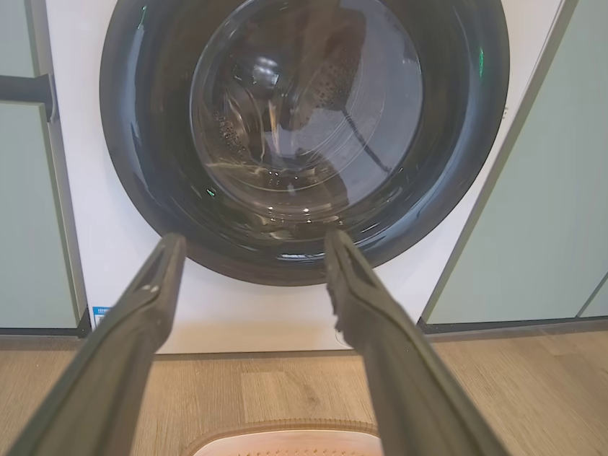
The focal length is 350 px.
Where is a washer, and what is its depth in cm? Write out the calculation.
Location: (292, 82)
Edges: (65, 150), (496, 150)
Apparent size = 496 - 65 = 431 px
Actual size ≈ 53.5 cm
Distance = focal length × actual size / apparent size = 350 × 53.5 / 431 = 43.4 cm
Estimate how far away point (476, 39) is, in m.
0.40
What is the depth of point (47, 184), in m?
0.44
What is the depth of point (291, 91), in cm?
44.8
